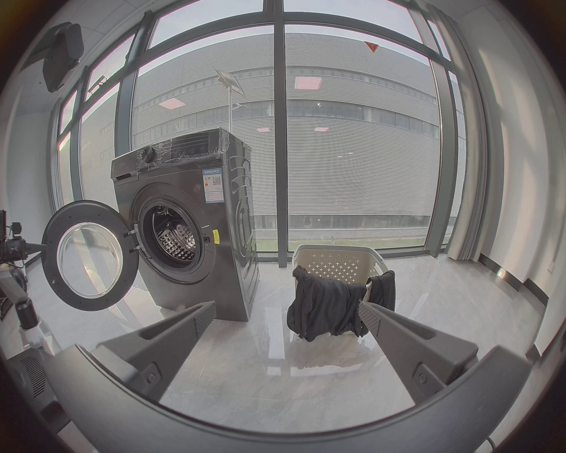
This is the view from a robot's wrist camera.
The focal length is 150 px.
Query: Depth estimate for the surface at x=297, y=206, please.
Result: Approximately 44.7 in
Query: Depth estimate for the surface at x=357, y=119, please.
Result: Approximately 35.5 in
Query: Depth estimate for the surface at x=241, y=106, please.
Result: Approximately 35.1 in
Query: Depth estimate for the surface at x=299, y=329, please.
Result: Approximately 19.1 in
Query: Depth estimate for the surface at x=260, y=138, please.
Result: Approximately 38.3 in
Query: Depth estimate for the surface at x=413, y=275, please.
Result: Approximately 35.8 in
